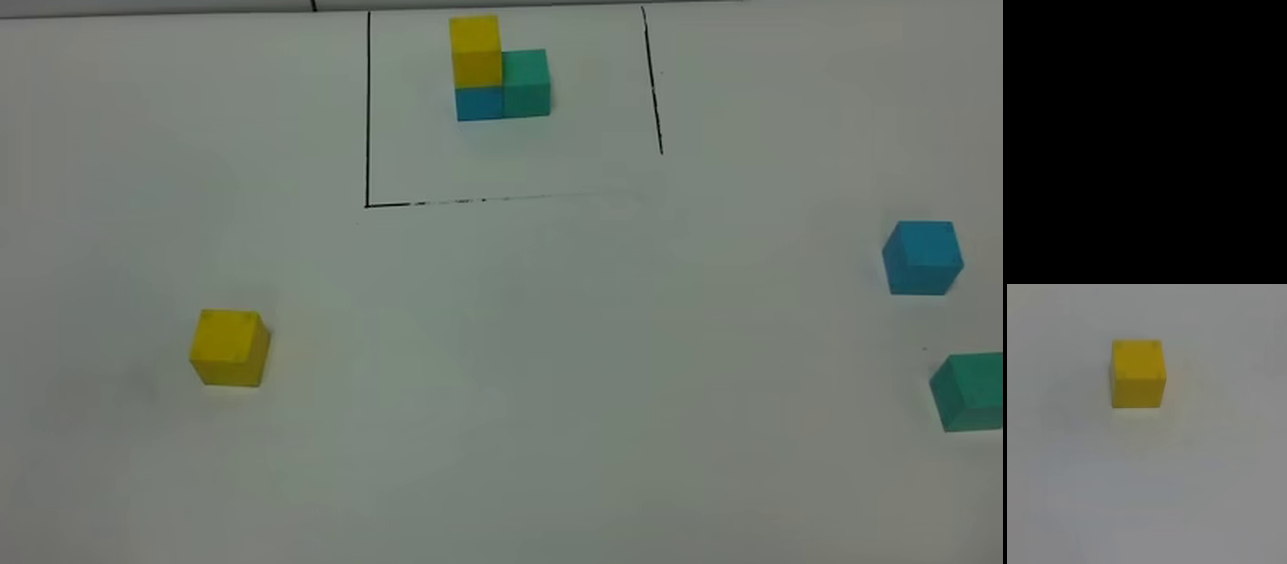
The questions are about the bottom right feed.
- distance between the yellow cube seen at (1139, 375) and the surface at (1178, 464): 3.0 in
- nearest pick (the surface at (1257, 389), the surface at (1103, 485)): the surface at (1103, 485)
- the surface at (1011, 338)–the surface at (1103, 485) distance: 6.7 in
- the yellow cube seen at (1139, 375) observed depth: 16.2 in
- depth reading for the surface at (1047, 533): 14.7 in
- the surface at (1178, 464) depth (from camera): 16.4 in
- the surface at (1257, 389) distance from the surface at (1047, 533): 8.6 in
